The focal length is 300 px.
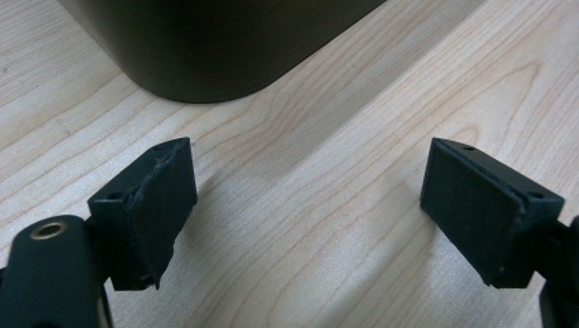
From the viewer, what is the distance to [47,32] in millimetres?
132

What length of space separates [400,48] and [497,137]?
0.05 meters

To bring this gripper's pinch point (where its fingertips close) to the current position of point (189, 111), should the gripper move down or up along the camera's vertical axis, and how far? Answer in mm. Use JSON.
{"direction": "up", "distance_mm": 23}

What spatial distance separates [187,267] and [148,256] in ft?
0.10

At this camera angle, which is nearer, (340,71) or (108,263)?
(108,263)

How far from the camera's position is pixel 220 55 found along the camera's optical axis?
9.5 centimetres

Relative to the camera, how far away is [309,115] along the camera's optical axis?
0.12 metres

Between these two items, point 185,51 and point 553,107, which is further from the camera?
point 553,107

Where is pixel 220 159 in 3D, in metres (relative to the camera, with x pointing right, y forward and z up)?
(-0.025, 0.107, 0.002)

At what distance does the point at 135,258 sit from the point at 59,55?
0.11 m

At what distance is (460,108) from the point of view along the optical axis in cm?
11.9

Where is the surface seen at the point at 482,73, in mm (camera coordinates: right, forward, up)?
(83, 127, 39)

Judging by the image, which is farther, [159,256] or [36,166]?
[36,166]

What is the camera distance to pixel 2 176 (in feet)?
0.34

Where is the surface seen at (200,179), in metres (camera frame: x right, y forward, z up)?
(-0.031, 0.104, -0.005)

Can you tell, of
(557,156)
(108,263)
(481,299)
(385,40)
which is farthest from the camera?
(385,40)

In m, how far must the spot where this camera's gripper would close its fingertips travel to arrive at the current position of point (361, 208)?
0.02

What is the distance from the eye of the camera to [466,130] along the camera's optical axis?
11.5 centimetres

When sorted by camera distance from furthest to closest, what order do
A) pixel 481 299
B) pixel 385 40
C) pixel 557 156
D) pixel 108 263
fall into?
pixel 385 40
pixel 557 156
pixel 481 299
pixel 108 263

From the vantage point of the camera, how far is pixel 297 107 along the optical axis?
0.385 feet

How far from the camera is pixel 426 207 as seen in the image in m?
0.10

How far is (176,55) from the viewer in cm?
9.3

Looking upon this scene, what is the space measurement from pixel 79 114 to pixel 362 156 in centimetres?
11.0

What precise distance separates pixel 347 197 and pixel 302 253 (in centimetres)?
2.5

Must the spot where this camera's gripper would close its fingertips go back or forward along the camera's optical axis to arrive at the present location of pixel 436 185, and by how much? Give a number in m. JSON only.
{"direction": "back", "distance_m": 0.025}

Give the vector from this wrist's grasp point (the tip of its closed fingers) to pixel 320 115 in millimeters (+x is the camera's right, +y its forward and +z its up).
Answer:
(2, 5, 21)

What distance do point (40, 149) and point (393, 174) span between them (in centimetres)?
12.9
